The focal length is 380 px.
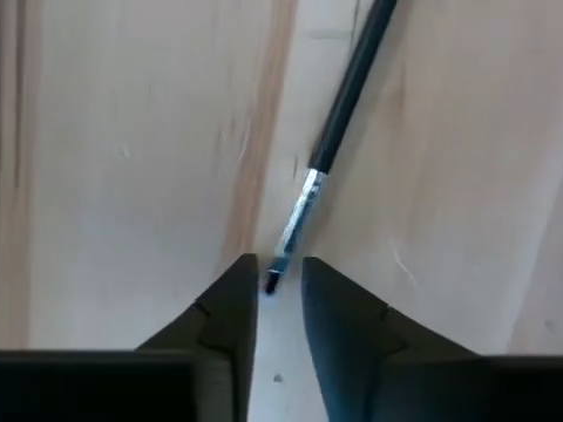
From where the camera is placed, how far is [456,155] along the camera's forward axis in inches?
4.26

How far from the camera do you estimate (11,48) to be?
0.09 metres

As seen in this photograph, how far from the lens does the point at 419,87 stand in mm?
103

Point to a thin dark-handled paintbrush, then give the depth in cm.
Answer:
(343, 103), 9.8 cm

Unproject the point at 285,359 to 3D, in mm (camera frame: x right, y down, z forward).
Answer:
(1, 43, 111)

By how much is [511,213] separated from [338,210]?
2.02 inches

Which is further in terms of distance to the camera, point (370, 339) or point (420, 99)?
point (420, 99)

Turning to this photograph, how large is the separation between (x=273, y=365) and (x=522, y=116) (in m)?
0.10

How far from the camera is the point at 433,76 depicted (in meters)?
0.10

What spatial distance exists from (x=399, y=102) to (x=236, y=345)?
0.08 metres

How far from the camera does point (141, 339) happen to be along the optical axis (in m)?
0.10

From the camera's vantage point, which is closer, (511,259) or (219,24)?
(219,24)

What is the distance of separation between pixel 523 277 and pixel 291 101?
8.7 cm

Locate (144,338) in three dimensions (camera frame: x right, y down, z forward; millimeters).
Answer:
(-38, 36, 103)

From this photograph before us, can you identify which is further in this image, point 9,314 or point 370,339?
point 9,314

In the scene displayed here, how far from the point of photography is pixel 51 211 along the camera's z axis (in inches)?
3.64

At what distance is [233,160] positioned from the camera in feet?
0.32

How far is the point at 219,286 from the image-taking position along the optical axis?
0.08 metres
